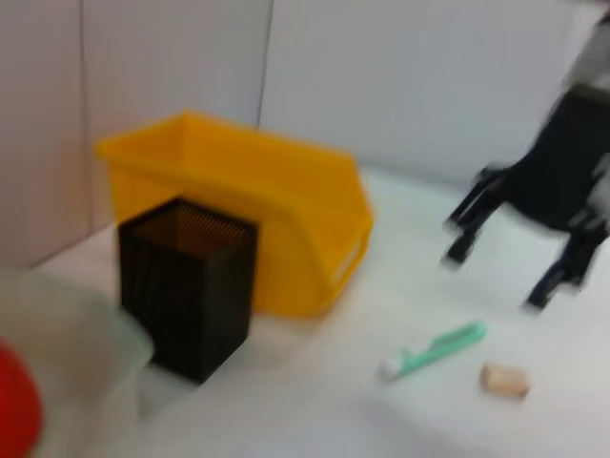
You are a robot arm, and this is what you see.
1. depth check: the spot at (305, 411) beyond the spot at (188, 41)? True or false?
False
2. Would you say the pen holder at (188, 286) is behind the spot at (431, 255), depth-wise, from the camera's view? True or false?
False
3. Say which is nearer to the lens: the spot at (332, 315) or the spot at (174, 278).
spot at (174, 278)
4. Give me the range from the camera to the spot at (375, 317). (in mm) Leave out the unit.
509
